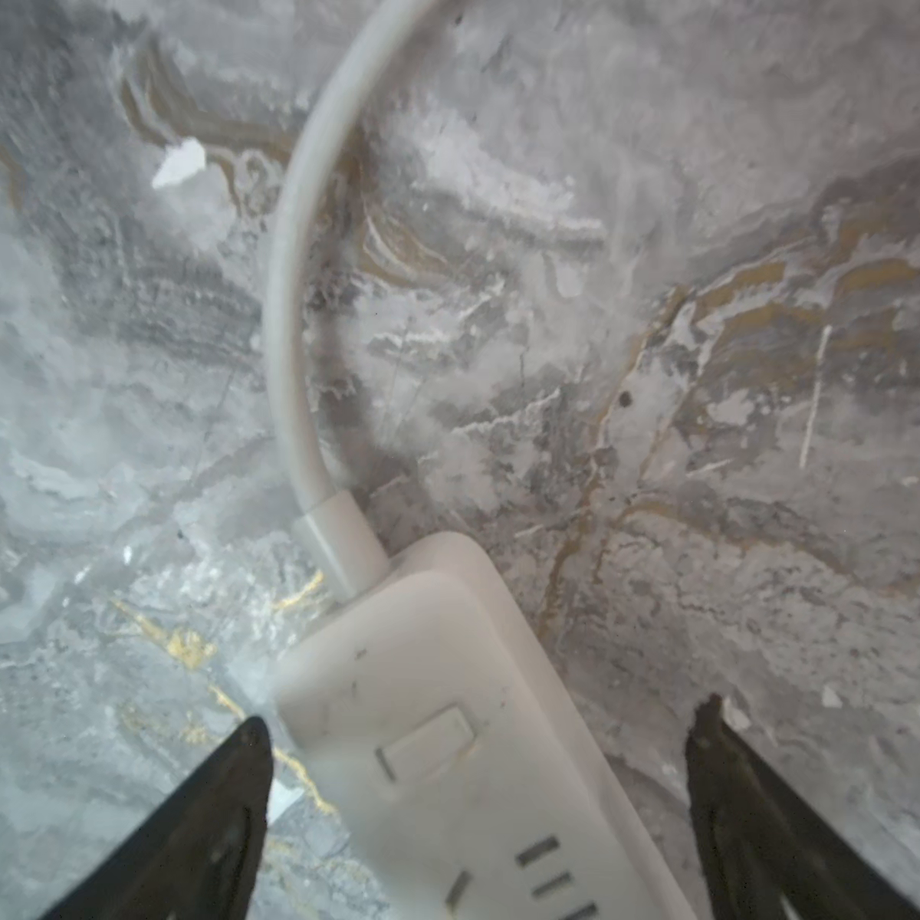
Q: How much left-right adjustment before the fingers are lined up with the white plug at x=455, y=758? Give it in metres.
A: 0.005m to the left, more or less.
